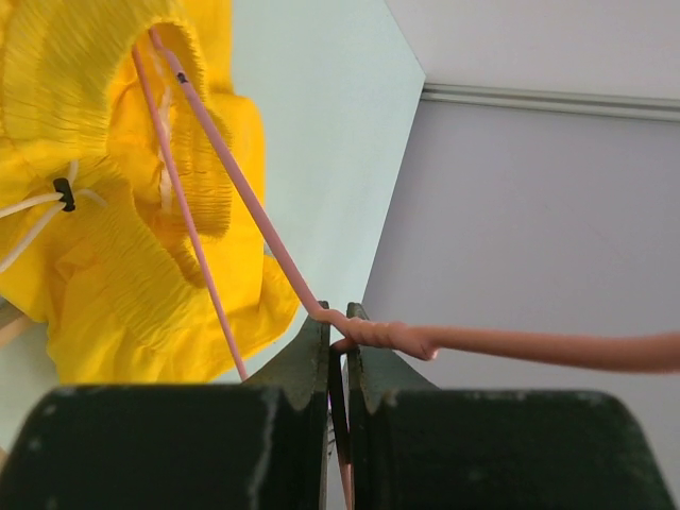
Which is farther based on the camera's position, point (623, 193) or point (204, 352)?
point (623, 193)

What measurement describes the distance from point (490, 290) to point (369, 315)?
25.7 cm

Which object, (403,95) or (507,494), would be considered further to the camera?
(403,95)

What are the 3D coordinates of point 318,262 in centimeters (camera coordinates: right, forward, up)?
(-4.0, 66.2, -0.7)

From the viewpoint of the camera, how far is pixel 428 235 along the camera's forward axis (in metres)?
0.867

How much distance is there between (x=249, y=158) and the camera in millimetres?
403

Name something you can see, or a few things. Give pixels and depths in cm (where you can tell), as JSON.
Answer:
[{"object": "pink hanger", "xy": [248, 192]}, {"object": "shorts", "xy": [96, 266], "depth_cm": 27.7}]

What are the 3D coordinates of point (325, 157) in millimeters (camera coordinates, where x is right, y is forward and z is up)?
(-26, 603, 146)

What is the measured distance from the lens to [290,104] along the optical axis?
1.664 ft

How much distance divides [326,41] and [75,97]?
39.7cm

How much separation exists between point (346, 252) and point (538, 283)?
0.358m

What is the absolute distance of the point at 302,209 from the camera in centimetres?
58.5

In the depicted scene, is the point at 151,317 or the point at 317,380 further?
the point at 151,317

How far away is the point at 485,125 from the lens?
0.842m

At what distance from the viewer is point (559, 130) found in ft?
2.550

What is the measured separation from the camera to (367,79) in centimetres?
64.6

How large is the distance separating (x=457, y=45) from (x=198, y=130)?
1.837 ft

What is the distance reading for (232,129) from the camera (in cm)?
34.8
